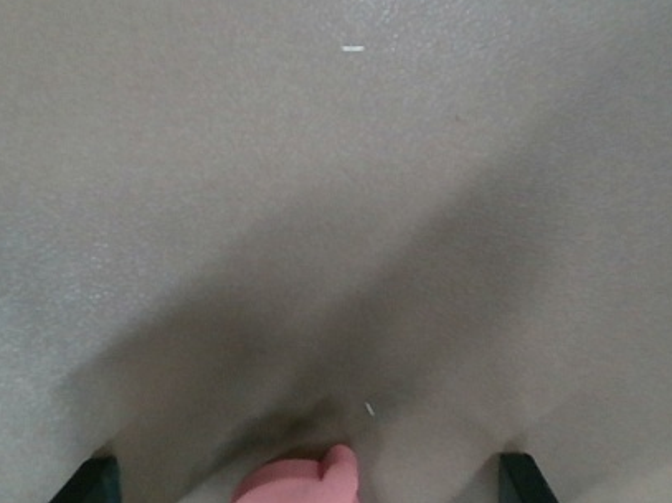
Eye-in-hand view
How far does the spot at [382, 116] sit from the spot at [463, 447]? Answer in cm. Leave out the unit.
7.7
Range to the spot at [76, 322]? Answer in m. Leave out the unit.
0.142
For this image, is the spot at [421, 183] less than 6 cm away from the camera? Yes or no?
No.
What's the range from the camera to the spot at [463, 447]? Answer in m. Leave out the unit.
0.147
